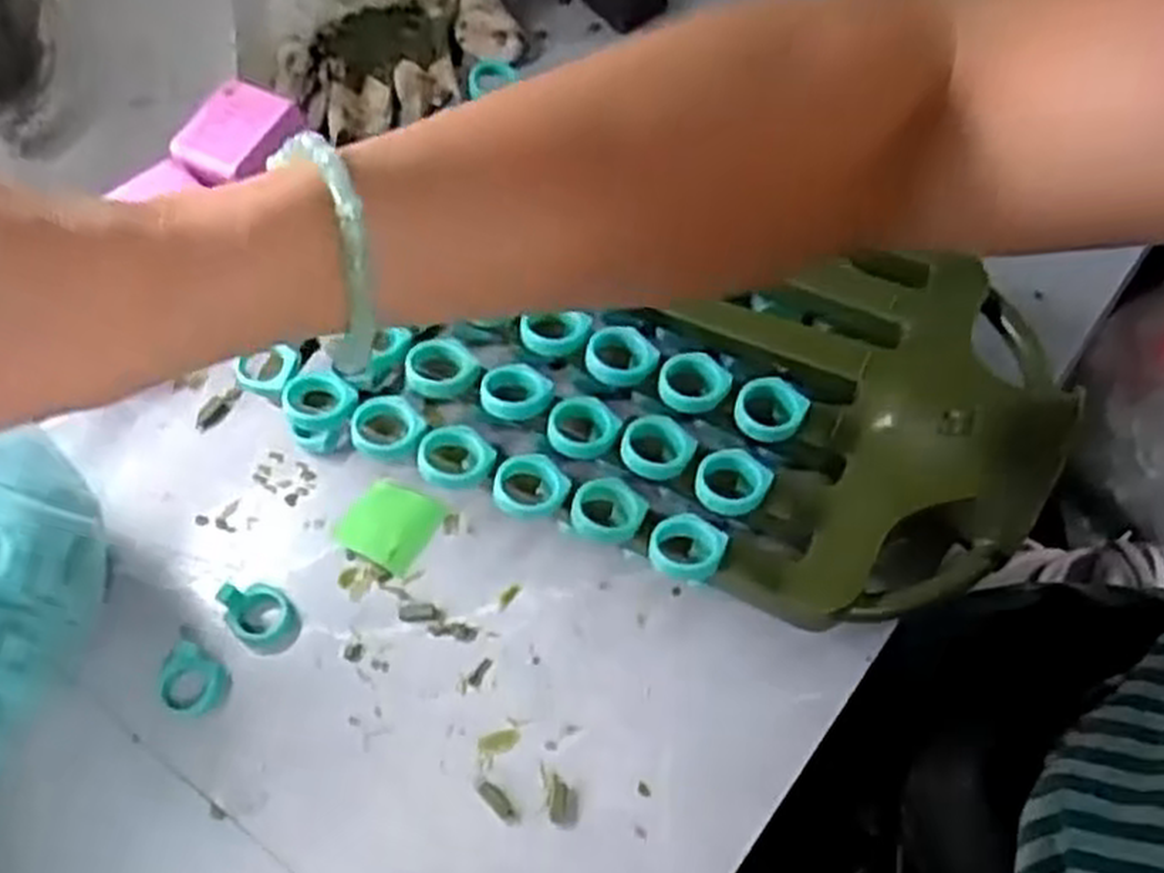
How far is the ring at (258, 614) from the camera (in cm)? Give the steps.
Edges: (224, 618), (300, 618)
Physical size ≈ 3.2 cm
Size in the image = 300 − 224 = 76 px
Focal length ≈ 1010 px
Distance from the camera = focal length × physical size ÷ size in the image = 1010 × 3.2 ÷ 76 = 42.5 cm
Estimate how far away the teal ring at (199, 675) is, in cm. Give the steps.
Edges: (188, 637), (188, 715)
Physical size ≈ 3.2 cm
Size in the image = 715 − 637 = 78 px
Distance from the camera = focal length × physical size ÷ size in the image = 1010 × 3.2 ÷ 78 = 41.4 cm
